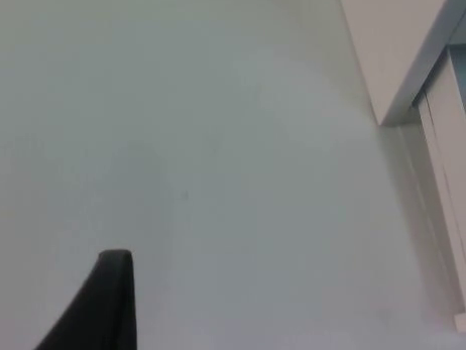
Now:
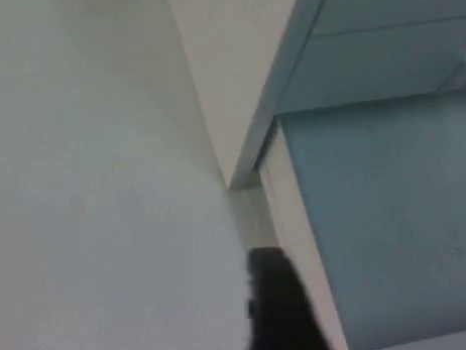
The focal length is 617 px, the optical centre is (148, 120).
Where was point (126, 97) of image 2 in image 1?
[271, 27]
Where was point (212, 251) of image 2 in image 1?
[360, 188]
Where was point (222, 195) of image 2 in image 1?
[373, 131]
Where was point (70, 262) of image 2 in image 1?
[211, 188]
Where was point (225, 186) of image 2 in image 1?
[376, 121]
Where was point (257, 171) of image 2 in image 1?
[416, 108]
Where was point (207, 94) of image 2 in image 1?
[361, 24]
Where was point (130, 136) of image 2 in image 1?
[274, 67]
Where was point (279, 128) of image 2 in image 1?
[449, 61]
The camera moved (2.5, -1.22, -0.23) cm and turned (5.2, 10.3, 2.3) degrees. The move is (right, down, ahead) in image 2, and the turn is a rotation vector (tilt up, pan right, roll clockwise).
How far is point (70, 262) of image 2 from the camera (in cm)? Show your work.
Same point in image 1: (211, 188)
Lens distortion: small
With the camera's turn undone = (211, 188) rotated by (-5.2, -10.3, -2.3) degrees = (104, 245)
Shift in x = 104 - 70 = 34 px
Pixels from centre = 104 - 148 = -44 px
Depth = (focal length · move right - pixels from centre · move ahead) / shift = (617 · 2.5 - (-44) · (-0.23)) / 34 = (1542.5 - 10.12) / 34 = 1532.38 / 34 = 45.1 cm
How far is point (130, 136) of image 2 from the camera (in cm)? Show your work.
Same point in image 1: (274, 67)
Lens distortion: small
With the camera's turn undone = (274, 67) rotated by (-5.2, -10.3, -2.3) degrees = (160, 121)
Shift in x = 160 - 130 = 30 px
Pixels from centre = 160 - 148 = 12 px
Depth = (focal length · move right - pixels from centre · move ahead) / shift = (617 · 2.5 - 12 · (-0.23)) / 30 = (1542.5 - (-2.76)) / 30 = 1545.26 / 30 = 51.5 cm
